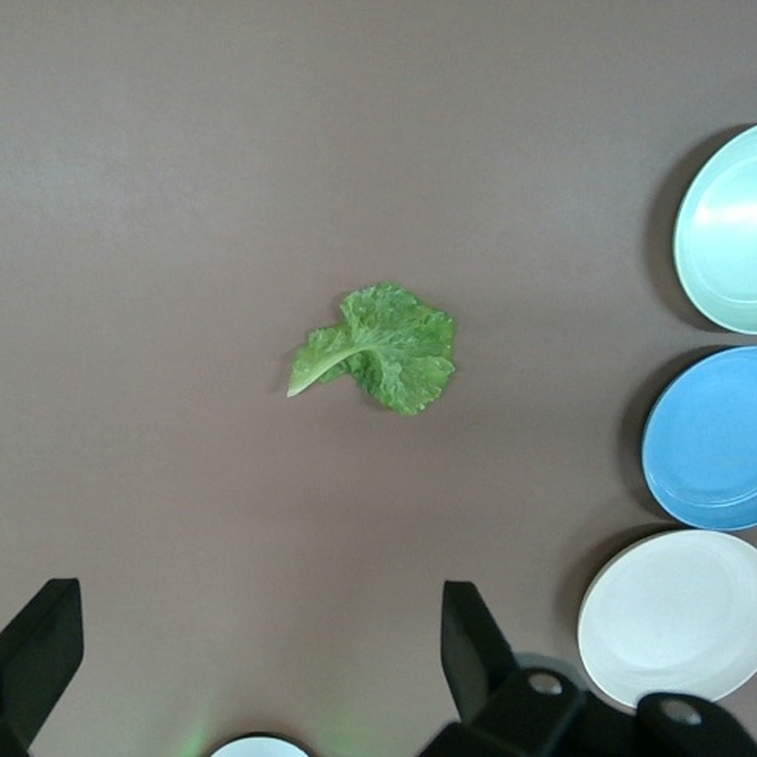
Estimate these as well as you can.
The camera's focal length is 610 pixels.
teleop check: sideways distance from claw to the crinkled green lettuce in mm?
Right by 98 mm
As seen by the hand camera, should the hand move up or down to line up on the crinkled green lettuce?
Up
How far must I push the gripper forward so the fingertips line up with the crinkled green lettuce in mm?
432 mm
